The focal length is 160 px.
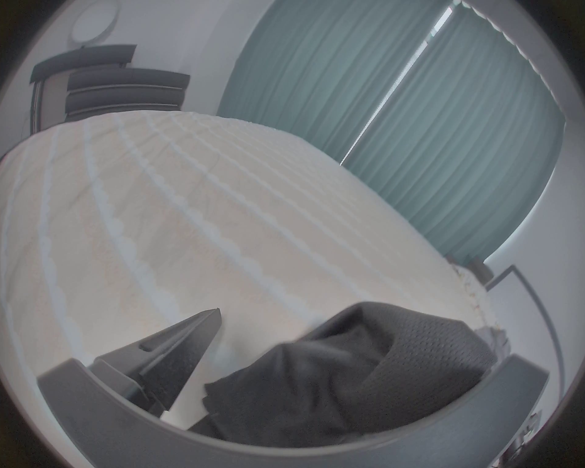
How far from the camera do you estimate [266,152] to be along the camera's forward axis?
16.43 inches

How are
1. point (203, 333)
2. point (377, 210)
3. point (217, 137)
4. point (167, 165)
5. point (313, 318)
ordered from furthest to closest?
point (377, 210), point (217, 137), point (167, 165), point (313, 318), point (203, 333)

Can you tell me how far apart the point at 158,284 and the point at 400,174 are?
1453 millimetres

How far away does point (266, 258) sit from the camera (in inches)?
6.36

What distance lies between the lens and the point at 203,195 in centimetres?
18.0

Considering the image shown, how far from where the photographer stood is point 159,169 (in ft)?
0.552

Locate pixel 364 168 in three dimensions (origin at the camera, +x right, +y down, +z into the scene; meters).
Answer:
(0.586, -0.536, 1.182)

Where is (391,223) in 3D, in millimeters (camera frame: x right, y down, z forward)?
(403, -43, 581)

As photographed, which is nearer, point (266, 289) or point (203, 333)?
point (203, 333)

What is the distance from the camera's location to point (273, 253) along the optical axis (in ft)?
0.562

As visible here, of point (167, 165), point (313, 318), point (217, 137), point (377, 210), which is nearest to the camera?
point (313, 318)

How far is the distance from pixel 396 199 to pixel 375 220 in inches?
37.08

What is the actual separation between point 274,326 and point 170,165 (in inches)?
9.82

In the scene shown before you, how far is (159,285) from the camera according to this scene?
0.306 feet

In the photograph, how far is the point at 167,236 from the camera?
0.122 m

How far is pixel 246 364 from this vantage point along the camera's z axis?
87mm

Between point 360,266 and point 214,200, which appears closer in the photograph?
point 214,200

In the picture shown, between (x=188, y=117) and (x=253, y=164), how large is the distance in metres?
0.301

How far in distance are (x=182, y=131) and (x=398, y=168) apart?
1.365 m

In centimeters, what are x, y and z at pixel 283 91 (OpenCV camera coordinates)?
(-8.0, -131.9, 116.3)

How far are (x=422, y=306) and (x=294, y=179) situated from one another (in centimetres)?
39.3

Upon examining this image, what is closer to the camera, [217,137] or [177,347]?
[177,347]

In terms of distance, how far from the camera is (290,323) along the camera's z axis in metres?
0.124
